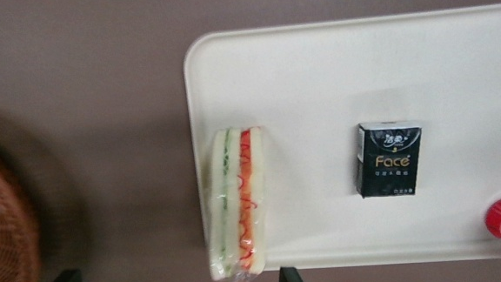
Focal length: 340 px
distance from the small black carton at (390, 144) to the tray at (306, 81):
9.9 cm
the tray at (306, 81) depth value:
33.3 cm
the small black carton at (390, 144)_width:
5.4 cm
